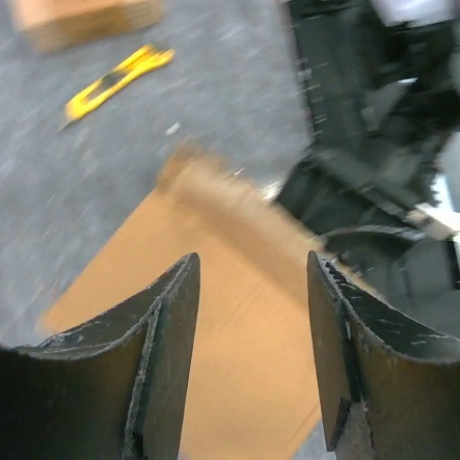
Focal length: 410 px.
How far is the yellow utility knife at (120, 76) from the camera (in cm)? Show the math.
Physical span ~ 13.4 cm
Edges: (64, 112), (164, 49)
Span in the image = sqrt((164 - 64)**2 + (112 - 49)**2) = 118 px
Distance from the camera = focal length * physical span / span in the image = 410 * 13.4 / 118 = 46.6 cm
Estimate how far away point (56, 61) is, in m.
0.464
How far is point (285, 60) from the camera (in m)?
0.473
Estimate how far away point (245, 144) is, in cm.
45.1
